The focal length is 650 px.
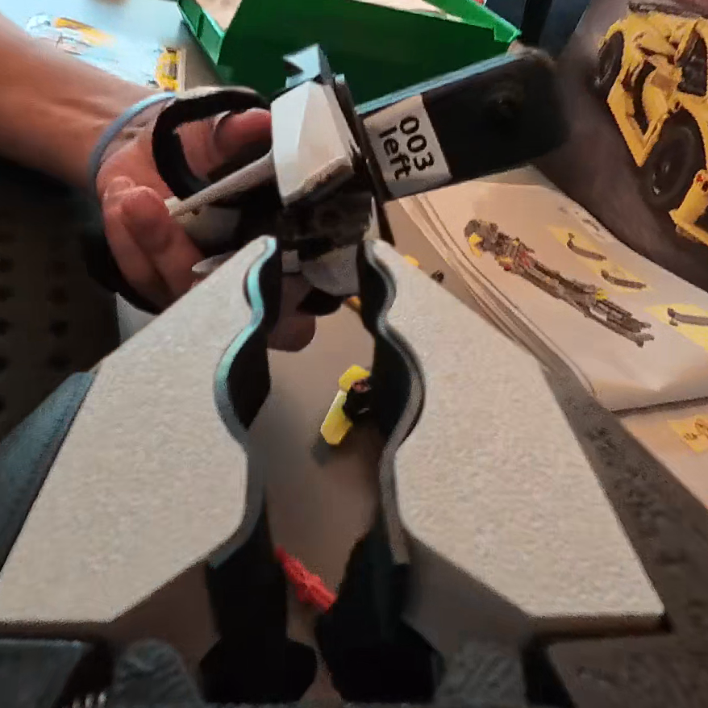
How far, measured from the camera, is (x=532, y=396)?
93 mm

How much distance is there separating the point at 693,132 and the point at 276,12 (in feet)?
1.145

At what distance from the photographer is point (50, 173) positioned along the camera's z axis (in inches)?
13.45

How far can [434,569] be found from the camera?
0.070 meters

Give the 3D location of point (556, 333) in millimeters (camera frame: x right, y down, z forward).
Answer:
(126, -16, 414)

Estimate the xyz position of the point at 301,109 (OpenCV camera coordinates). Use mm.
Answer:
(-14, -66, 168)

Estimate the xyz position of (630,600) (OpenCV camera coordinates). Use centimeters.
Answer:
(2.7, 2.4, 6.8)

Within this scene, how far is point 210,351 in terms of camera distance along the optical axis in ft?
0.322

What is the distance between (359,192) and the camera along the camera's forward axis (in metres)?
0.160

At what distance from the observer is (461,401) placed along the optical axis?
0.298 ft

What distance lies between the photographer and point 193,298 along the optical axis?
11.0 centimetres

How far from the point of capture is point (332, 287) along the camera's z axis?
0.175 meters

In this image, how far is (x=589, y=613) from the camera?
67mm
